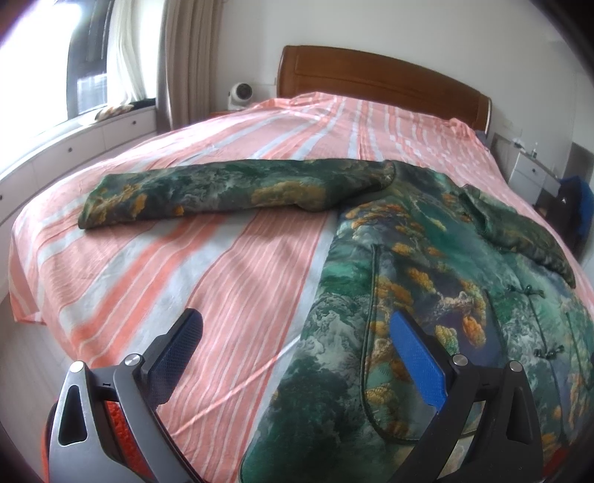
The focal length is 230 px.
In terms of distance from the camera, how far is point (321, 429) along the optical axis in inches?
3.22

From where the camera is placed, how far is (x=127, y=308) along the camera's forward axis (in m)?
0.153

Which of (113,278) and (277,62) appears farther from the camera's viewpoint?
(277,62)

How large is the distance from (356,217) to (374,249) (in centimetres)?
7.1

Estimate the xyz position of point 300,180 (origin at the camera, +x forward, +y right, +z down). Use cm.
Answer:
(27.1, 0.6, -8.1)

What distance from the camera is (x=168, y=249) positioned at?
213mm

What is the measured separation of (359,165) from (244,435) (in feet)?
1.469

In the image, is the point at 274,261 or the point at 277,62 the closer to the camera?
the point at 274,261

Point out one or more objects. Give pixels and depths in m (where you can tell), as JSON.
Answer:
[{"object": "large green padded jacket", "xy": [427, 290], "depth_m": 0.158}, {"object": "window bench", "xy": [74, 149]}]

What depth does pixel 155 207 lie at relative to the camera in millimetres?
228

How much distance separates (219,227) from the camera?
25.3 cm

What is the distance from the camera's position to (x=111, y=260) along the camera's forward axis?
184 mm

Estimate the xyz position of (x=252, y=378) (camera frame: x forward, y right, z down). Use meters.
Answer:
(0.132, -0.028, 0.086)

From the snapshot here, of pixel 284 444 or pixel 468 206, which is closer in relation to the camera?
pixel 284 444

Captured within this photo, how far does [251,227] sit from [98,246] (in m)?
0.191

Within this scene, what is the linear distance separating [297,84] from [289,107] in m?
0.465

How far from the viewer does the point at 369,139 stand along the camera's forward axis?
845 mm

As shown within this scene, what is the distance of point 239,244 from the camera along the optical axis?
23.4 centimetres
